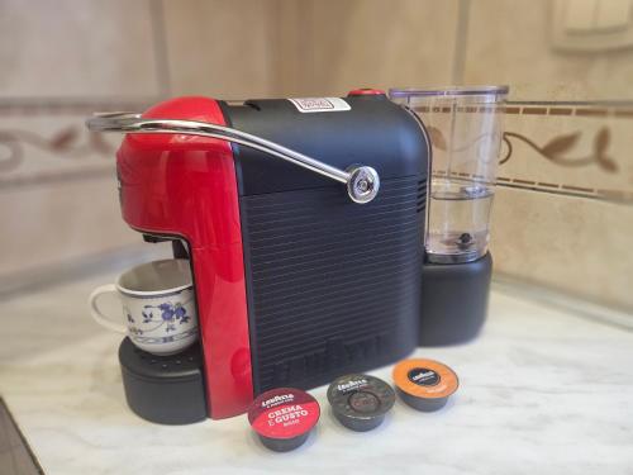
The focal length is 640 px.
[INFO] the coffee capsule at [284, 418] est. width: 5 cm
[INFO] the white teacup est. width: 6 cm
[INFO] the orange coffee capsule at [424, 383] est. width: 4 cm
